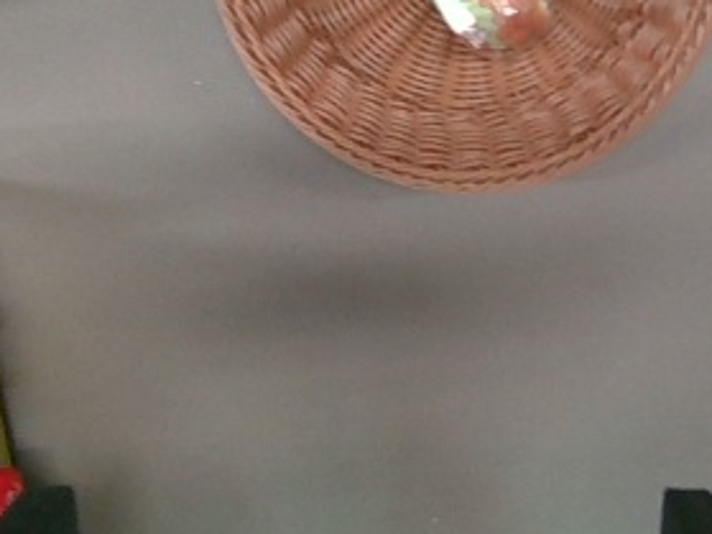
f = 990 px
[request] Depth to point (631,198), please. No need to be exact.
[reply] ~63 cm
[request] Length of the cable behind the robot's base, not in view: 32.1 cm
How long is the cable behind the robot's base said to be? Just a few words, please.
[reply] 32.1 cm long
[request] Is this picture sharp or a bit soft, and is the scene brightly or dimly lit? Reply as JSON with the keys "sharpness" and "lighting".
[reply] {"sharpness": "a bit soft", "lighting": "dim"}
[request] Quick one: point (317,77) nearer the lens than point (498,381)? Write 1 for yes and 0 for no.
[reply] 1
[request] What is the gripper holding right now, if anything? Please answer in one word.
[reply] Nothing
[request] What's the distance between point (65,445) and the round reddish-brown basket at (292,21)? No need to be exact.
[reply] ~35 cm
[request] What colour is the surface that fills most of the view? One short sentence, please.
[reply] The surface is grey.
